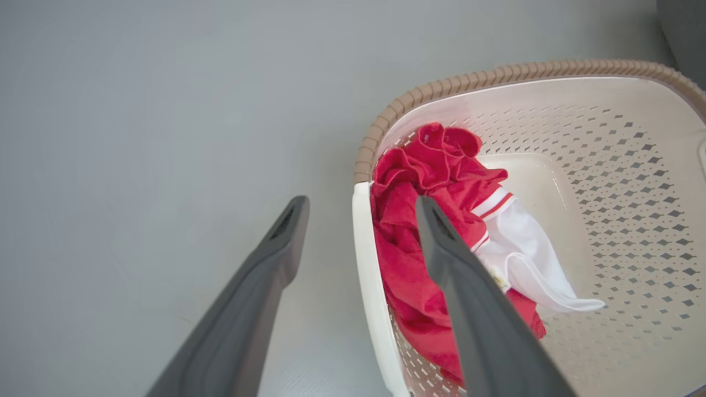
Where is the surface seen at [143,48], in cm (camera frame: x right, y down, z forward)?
(-32.3, -21.8, 39.8)

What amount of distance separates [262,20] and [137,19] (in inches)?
7.81

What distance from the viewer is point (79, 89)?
0.379 meters

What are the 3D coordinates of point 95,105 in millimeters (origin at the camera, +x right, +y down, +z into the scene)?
(-380, -123, 377)

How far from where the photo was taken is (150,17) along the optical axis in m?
0.408

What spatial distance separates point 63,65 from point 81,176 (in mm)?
189

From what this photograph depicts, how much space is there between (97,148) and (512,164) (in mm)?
544

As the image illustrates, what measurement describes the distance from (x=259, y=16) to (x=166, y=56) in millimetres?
156

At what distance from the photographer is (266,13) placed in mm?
425

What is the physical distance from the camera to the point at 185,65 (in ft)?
1.299

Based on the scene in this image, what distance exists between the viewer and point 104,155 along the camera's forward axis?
36.3cm

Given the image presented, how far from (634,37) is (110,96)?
2.434 feet

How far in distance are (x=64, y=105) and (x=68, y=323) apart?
1.011 ft

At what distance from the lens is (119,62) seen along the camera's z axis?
1.285 feet

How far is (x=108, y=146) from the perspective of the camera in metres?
0.367

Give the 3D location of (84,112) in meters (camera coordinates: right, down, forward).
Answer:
(-0.395, -0.113, 0.374)

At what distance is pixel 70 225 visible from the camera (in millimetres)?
341

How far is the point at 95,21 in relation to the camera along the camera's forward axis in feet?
1.309
